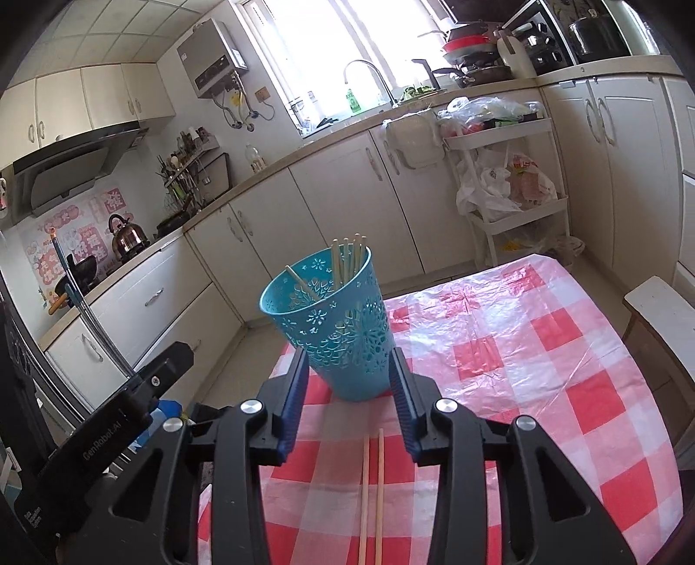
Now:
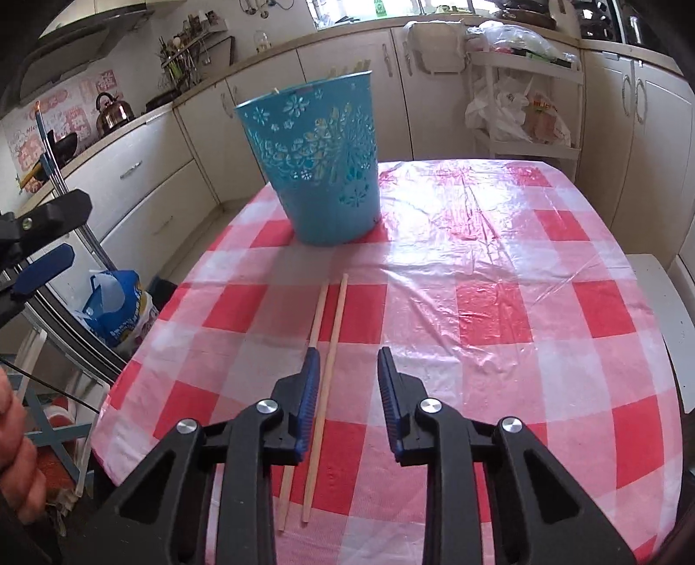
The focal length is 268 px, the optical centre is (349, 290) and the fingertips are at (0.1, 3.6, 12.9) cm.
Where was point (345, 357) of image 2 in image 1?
[390, 494]
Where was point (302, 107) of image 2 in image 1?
[322, 317]
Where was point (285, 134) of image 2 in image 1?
[313, 337]
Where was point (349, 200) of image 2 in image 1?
[373, 369]
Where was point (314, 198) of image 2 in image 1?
[344, 372]
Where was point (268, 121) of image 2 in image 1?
[296, 328]
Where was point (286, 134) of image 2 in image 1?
[313, 337]
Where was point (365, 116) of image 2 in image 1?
[374, 304]
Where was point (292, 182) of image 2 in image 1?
[325, 366]
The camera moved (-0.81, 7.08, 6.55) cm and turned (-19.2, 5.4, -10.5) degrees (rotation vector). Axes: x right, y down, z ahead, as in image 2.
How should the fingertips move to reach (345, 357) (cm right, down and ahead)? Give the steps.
In image 1: (390, 494)
Lens distortion: too large to triangulate
Depth ≈ 17.7 cm
Right of the camera = (x - centre x) · depth / focal length = (345 - 349) · 17.7 / 268 = -0.3 cm
Down from the camera = (y - centre y) · depth / focal length = (357 - 290) · 17.7 / 268 = 4.4 cm
From the fingertips = (right, down, depth) - fingertips = (-0.3, 4.4, 17.7) - (0.1, 3.6, 12.9) = (-0.4, 0.8, 4.8) cm
If I closed now, would that point be between the fingertips? no
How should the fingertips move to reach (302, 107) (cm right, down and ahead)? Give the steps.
In image 1: (322, 317)
Lens distortion: too large to triangulate
Depth ≈ 15.7 cm
Right of the camera ≈ -3.3 cm
Down from the camera ≈ -13.2 cm
From the fingertips = (right, down, depth) - fingertips = (-3.3, -13.2, 15.7) - (0.1, 3.6, 12.9) = (-3.4, -16.8, 2.8) cm
If I closed now, would that point be between the fingertips? no
